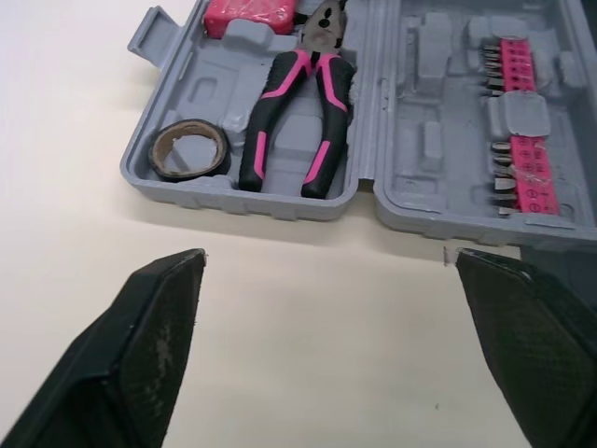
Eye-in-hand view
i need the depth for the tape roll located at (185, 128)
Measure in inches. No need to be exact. About 8 inches.
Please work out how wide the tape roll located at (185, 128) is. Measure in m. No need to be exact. About 0.04 meters.
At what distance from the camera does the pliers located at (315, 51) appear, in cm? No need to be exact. About 23 centimeters.
